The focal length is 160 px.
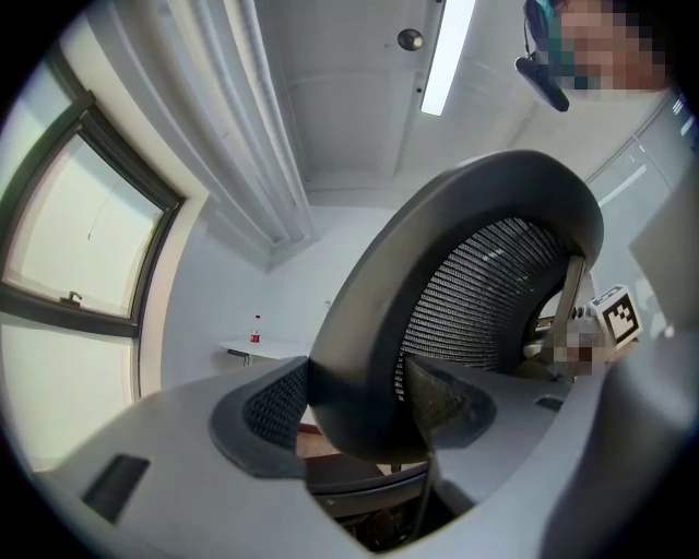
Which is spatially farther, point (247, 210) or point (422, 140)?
point (422, 140)

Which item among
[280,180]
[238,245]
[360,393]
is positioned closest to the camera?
[360,393]

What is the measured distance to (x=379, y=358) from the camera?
7.2 cm

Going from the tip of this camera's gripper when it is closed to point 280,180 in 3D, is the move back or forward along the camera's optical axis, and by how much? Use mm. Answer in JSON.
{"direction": "forward", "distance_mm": 915}

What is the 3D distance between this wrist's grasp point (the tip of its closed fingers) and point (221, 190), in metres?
1.394

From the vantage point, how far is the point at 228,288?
1.098 meters

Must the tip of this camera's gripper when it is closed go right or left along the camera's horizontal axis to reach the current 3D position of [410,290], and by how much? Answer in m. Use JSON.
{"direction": "right", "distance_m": 0.019}

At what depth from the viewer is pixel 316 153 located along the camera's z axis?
1930 mm

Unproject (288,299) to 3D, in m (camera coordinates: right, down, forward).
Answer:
(-0.644, 0.222, 1.602)

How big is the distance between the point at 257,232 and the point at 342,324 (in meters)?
1.739

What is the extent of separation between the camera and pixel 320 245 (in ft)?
5.863

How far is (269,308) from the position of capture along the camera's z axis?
156.8 cm

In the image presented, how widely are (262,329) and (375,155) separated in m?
2.602

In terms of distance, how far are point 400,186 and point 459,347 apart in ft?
8.547

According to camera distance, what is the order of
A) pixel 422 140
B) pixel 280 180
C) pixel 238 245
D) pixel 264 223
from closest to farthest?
pixel 280 180, pixel 238 245, pixel 264 223, pixel 422 140

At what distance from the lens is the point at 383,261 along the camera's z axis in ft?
0.251

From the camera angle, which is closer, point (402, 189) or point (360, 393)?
point (360, 393)

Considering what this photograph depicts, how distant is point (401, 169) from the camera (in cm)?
227.7

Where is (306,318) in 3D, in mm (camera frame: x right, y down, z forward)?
(-448, 394, 1545)

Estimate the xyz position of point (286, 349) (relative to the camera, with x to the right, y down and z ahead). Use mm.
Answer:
(-481, 529, 1103)

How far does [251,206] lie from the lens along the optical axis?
4.172ft

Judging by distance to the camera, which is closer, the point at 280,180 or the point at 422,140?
the point at 280,180

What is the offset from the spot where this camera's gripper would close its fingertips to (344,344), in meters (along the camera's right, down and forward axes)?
(-0.012, -0.021, -0.034)

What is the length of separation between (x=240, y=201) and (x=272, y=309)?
1053 millimetres

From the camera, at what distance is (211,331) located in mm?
879

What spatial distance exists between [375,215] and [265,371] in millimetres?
2033

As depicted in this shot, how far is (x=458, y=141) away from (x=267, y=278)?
3.077 metres
